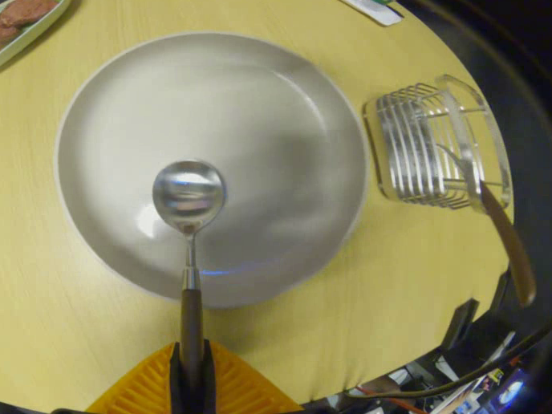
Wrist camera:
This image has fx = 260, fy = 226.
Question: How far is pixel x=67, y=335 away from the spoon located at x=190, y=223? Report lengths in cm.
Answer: They're about 16.2 cm apart.

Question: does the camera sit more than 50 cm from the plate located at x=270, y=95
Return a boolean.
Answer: False

